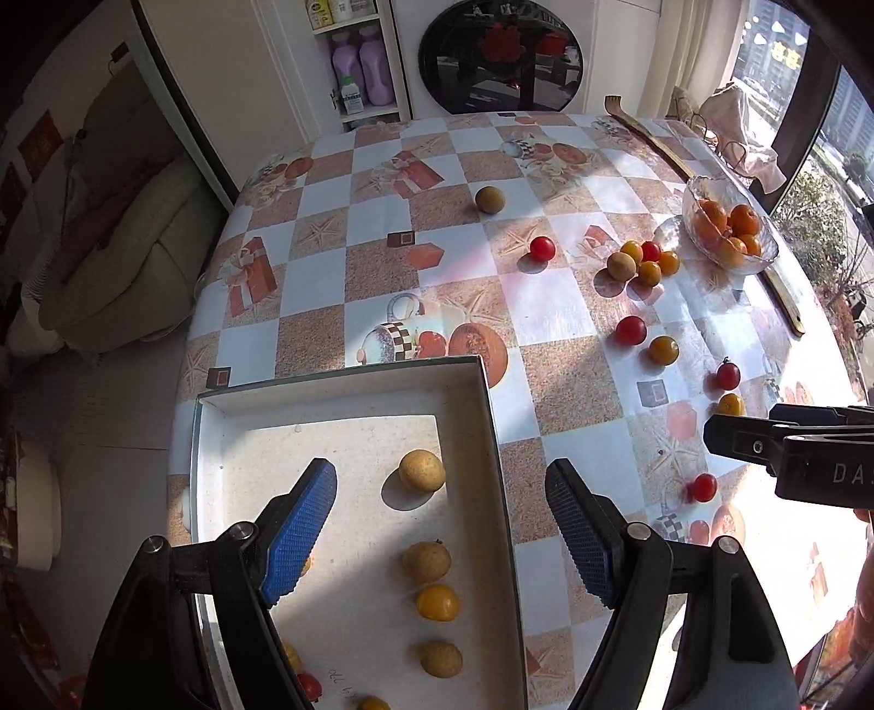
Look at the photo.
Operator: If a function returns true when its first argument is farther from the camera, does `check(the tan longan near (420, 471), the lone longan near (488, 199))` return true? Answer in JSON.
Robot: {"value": "no"}
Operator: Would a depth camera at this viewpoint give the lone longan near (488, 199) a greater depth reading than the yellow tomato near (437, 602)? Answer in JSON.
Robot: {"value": "yes"}
